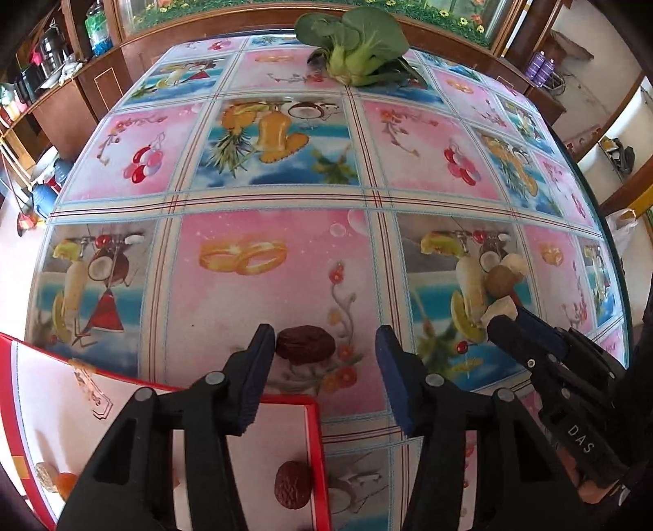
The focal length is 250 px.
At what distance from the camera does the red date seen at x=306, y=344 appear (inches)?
Roughly 4.6 in.

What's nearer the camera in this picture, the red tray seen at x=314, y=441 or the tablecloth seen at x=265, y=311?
The red tray is nearer the lens.

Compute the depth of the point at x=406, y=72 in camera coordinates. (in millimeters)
Somewhere near 204 mm.

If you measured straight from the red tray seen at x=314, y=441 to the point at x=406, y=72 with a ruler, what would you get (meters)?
approx 0.328 m

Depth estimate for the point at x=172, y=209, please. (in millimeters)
The camera is 146 mm from the point at x=172, y=209.

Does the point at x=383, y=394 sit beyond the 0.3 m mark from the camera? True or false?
false

